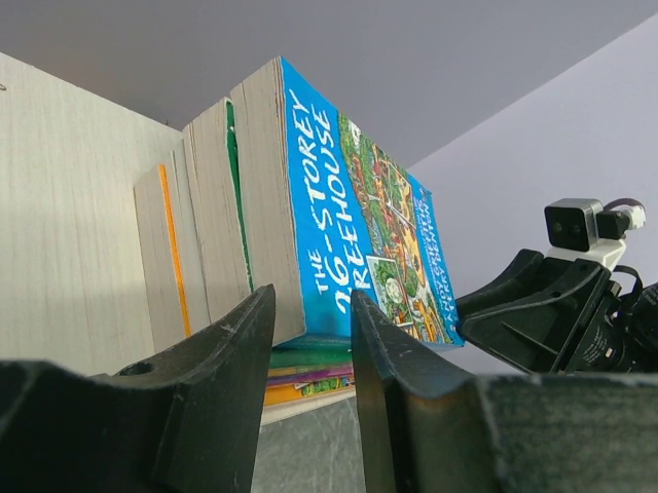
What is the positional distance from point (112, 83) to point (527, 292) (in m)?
0.514

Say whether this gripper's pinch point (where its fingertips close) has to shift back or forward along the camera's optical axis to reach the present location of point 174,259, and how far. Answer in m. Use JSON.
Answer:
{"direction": "forward", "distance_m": 0.043}

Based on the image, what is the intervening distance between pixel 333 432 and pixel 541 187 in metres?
0.639

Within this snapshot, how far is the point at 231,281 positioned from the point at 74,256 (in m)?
0.074

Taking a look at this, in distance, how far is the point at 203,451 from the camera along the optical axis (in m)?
0.069

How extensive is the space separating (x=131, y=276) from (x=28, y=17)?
1.122 feet

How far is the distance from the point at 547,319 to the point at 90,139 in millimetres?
328

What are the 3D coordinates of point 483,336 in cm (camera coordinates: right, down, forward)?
(11.5, 6.4, 29.4)

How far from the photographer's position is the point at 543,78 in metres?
0.774

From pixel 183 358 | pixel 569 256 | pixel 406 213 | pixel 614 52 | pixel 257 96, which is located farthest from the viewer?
pixel 614 52

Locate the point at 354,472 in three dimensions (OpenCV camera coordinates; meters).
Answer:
(0.053, 0.444, 0.792)

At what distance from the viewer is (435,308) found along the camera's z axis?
0.272 meters

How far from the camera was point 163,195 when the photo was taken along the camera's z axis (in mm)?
205

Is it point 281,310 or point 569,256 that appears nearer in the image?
point 281,310

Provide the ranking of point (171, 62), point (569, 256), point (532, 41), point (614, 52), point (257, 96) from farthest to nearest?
point (614, 52)
point (532, 41)
point (171, 62)
point (569, 256)
point (257, 96)

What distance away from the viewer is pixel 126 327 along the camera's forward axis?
18.3 centimetres

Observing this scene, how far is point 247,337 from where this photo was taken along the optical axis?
0.335 ft

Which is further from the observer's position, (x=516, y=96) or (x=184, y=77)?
(x=516, y=96)

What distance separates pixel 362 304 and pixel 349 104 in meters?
0.601

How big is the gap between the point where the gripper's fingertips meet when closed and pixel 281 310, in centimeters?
1.4

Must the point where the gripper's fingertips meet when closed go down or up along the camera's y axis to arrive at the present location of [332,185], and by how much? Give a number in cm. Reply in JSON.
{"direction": "up", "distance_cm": 4.9}

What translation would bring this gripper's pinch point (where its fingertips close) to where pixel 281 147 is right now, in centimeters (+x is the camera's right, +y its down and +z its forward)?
(-1.4, -6.1, 2.1)

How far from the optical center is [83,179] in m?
0.200

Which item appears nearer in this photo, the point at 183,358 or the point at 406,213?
the point at 183,358

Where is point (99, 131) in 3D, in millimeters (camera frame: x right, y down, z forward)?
(-127, -65, 222)

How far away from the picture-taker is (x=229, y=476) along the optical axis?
0.288 feet

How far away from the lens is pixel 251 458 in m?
0.111
